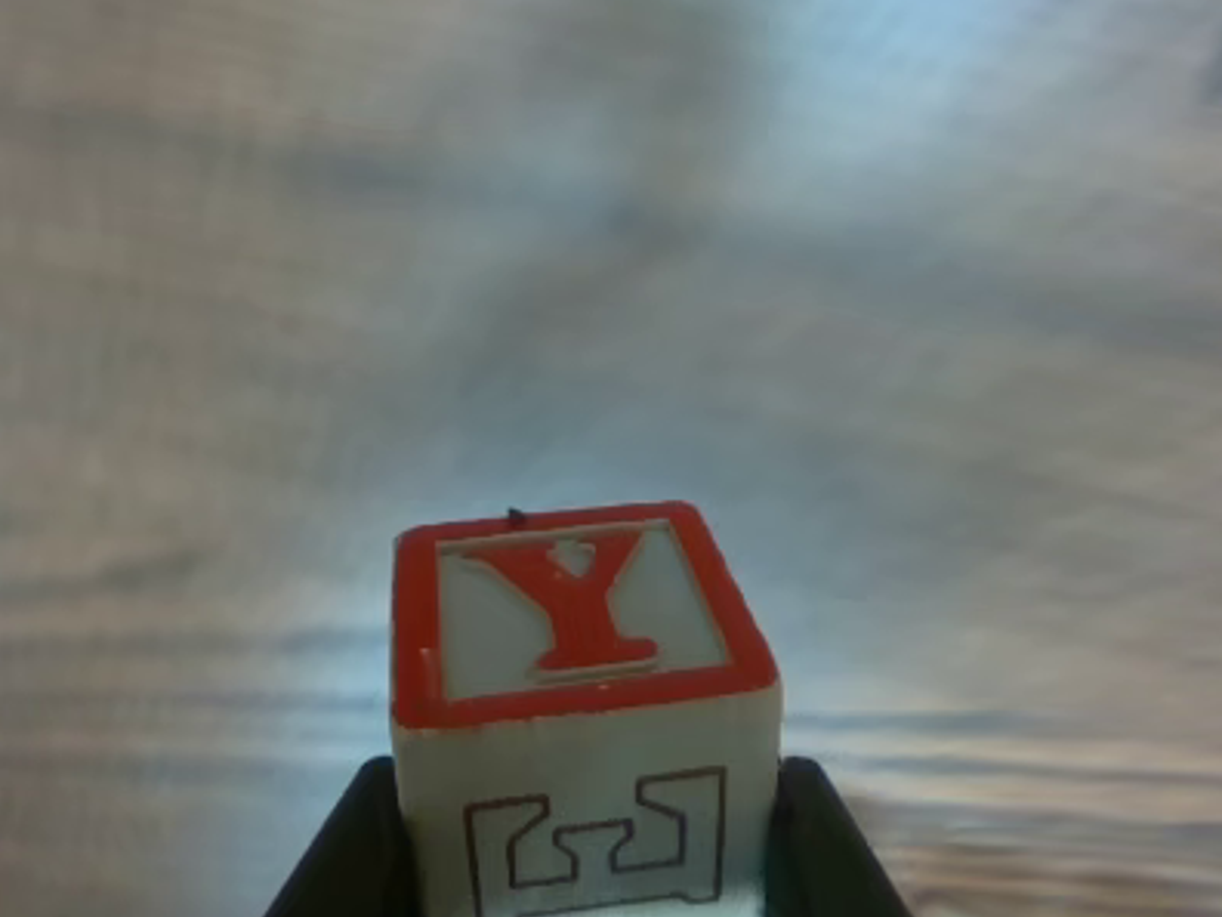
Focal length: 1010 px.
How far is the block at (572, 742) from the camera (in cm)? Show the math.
Actual size ≈ 3.0 cm
Edges: (395, 764), (778, 718)
Size in the image = sqrt((778 - 395)^2 + (764 - 718)^2) = 386 px
Depth = focal length * actual size / size in the image = 1010 * 3.0 / 386 = 7.8 cm
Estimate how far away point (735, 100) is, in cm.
17.7
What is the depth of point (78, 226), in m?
0.196
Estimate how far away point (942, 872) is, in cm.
22.8
